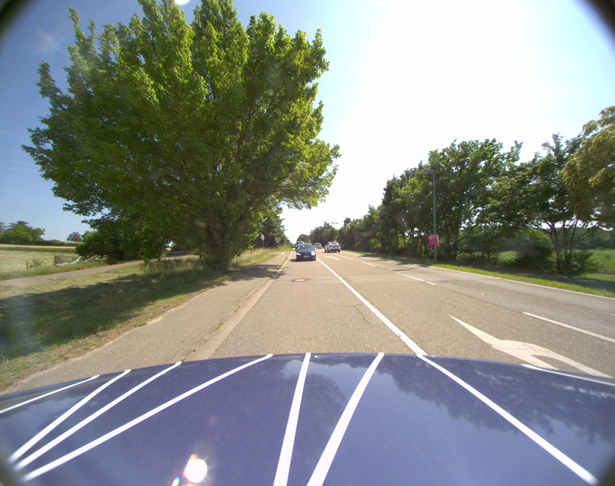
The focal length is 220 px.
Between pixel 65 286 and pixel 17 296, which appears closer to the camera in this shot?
pixel 17 296

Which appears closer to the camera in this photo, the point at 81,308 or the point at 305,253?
the point at 81,308

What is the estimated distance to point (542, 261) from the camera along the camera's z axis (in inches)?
485

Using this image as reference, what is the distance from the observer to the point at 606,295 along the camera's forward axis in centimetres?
690

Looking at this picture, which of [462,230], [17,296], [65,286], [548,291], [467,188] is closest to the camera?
[548,291]

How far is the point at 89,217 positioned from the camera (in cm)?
1020

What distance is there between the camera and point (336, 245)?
102ft

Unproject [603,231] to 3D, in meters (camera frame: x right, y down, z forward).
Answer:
(12.94, -0.60, 9.47)

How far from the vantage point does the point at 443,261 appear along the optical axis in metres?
20.6

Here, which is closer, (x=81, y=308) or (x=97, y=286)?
(x=81, y=308)

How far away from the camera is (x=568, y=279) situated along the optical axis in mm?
10601

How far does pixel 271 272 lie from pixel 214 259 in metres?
3.72

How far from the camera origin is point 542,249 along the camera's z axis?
12526mm

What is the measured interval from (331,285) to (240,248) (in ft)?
34.6

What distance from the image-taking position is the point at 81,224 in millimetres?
10006

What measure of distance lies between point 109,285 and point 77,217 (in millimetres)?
7035

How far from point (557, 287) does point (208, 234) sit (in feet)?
54.7

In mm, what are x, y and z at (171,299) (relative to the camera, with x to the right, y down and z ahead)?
(-4472, 1756, 7022)

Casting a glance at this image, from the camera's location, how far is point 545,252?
1228 cm

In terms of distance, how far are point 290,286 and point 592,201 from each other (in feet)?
47.3

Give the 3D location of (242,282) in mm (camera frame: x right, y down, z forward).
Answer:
(-2864, 1600, 9295)

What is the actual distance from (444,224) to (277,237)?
30624mm

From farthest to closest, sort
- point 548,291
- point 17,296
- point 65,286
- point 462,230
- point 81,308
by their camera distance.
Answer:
point 462,230 > point 65,286 > point 17,296 > point 81,308 > point 548,291
